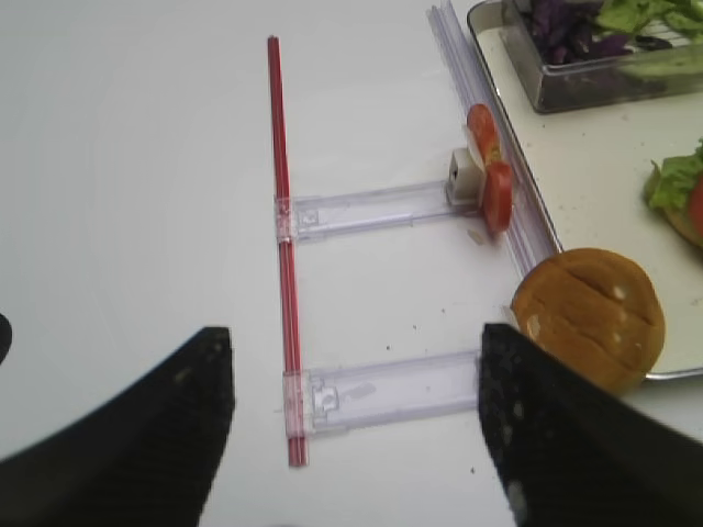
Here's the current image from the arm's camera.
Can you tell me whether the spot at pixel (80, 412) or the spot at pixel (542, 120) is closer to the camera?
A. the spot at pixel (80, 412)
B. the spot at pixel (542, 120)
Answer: A
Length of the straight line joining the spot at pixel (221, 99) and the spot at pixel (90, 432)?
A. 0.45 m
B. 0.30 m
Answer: A
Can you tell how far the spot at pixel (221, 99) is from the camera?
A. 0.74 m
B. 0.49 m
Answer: B
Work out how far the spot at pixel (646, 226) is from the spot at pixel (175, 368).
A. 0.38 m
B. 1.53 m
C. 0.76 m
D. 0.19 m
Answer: A
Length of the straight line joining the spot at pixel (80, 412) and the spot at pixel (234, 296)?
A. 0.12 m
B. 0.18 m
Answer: A
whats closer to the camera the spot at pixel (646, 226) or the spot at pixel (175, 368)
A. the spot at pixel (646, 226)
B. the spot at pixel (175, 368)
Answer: B
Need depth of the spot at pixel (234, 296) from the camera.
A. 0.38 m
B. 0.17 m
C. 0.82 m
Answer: A
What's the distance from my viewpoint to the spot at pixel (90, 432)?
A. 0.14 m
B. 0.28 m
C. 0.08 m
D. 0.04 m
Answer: C
